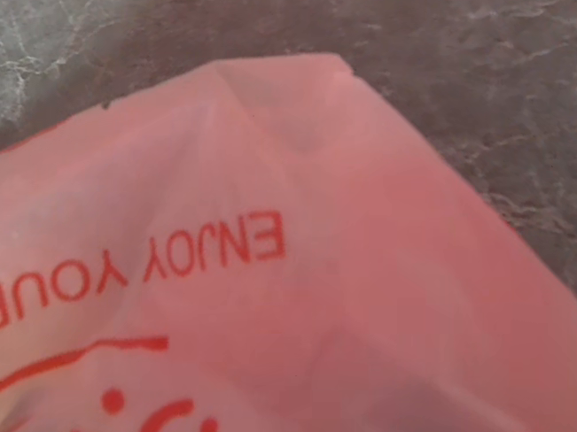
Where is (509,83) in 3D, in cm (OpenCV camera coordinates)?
(5.8, -3.4, 16.5)

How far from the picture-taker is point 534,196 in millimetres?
164

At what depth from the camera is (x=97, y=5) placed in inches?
6.57

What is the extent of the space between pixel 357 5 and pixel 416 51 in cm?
2.0

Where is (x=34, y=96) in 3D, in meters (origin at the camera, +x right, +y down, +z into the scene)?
(-0.075, -0.033, 0.167)

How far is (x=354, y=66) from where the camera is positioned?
16.5 cm

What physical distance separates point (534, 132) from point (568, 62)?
2.0 cm

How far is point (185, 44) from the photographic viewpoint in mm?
166

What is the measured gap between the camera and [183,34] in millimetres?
166

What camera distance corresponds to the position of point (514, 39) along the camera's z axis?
165 mm

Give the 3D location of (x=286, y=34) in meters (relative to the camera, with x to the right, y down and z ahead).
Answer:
(-0.001, -0.049, 0.166)

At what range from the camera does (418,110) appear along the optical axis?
0.541 feet

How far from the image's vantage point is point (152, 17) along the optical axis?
166 mm

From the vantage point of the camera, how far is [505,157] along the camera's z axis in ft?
0.540
